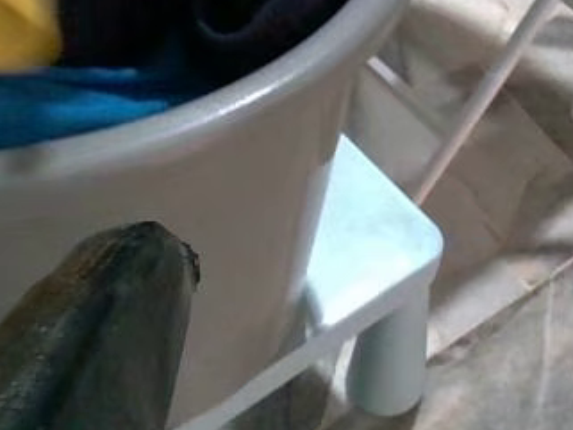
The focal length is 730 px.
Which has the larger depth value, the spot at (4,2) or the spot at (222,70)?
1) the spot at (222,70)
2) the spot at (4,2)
1)
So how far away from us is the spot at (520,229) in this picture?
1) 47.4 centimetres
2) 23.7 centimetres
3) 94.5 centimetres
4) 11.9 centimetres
3)
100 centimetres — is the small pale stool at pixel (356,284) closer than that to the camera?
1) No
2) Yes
2)
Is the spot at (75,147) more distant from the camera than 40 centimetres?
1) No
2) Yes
1)
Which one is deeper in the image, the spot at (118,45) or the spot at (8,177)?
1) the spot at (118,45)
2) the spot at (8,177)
1)
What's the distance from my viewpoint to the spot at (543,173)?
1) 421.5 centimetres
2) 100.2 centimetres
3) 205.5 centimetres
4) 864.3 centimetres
2)
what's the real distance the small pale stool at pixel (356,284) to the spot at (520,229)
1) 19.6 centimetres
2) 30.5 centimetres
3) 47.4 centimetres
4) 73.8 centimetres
3)
